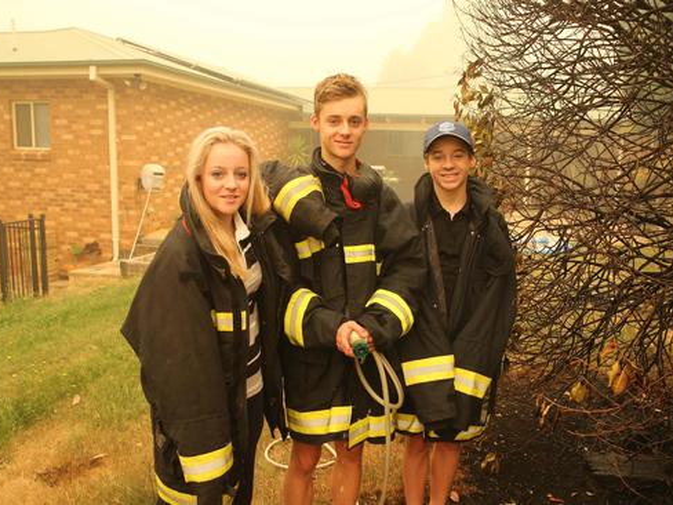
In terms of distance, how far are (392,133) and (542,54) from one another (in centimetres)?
2212

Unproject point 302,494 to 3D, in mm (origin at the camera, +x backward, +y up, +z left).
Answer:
(-2671, -1098, 152)

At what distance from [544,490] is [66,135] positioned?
11663 millimetres

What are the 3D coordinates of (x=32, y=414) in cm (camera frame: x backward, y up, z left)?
(-464, -125, 234)

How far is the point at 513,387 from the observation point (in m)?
4.88

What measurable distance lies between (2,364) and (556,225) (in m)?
5.40

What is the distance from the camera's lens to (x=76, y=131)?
1209cm

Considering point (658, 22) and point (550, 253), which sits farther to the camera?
point (550, 253)

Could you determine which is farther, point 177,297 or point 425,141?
point 425,141

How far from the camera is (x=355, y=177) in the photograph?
2.54 m

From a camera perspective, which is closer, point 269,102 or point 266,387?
point 266,387

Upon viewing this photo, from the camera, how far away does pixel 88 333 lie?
6731 mm

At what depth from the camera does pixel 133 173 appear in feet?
39.4

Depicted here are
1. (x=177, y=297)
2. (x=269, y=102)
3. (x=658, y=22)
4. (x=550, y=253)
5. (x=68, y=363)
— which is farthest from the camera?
(x=269, y=102)

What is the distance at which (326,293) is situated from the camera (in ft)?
8.20

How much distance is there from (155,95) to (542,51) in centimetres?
1051

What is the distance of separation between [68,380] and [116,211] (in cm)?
731

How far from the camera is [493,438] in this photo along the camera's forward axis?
13.2 feet

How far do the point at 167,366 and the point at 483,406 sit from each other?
1.57 metres

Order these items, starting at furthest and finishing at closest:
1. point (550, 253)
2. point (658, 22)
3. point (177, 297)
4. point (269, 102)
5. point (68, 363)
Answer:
point (269, 102) > point (68, 363) > point (550, 253) > point (658, 22) > point (177, 297)

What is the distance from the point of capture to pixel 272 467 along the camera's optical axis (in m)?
3.70

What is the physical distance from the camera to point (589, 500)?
321cm

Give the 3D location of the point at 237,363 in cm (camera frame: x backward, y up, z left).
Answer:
(-230, -43, 38)
